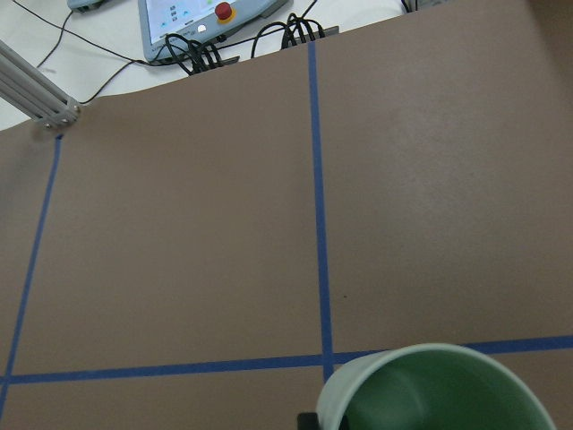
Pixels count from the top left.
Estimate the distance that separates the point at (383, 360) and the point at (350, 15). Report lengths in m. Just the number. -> 0.632
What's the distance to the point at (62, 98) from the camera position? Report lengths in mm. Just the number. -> 609
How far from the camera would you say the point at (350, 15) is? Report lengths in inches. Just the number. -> 26.6
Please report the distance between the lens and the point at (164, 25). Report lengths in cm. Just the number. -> 78.9
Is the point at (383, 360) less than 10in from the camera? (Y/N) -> Y
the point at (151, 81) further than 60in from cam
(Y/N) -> N
